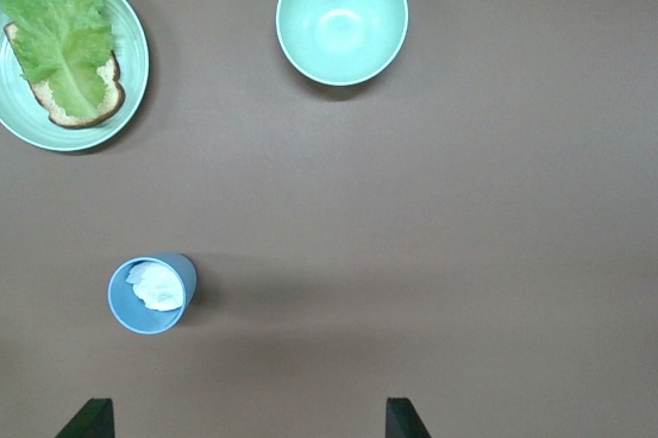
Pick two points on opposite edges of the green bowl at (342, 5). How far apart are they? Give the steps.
Actual span: about 13.4 cm
Edges: (276, 17), (407, 17)
Span in pixels = 407 - 276 = 131 px
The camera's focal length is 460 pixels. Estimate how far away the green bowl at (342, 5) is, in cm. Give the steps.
Depth = focal length * actual span / span in pixels = 460 * 13.4 / 131 = 47.1 cm
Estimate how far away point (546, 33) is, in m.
0.512
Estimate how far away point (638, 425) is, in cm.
56.1
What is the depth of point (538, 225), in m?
0.537
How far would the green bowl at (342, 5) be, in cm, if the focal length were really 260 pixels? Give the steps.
Depth = focal length * actual span / span in pixels = 260 * 13.4 / 131 = 26.6 cm
